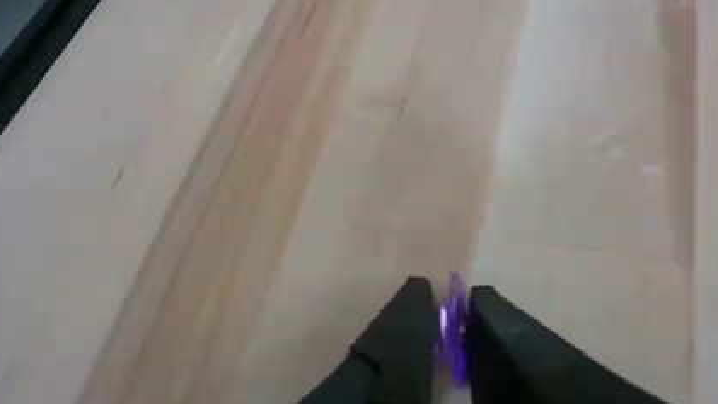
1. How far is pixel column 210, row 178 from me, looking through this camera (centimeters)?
The camera is 14.1 cm from pixel column 210, row 178.
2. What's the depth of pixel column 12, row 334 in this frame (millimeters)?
Somewhere near 128 mm.
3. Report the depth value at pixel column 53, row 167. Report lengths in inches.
6.0 in from the camera.
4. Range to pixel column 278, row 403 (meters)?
Pixel column 278, row 403 sits about 0.109 m away.
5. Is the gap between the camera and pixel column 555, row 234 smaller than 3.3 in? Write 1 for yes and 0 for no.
0
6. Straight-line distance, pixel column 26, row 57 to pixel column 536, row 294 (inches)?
Estimated: 6.5 in.
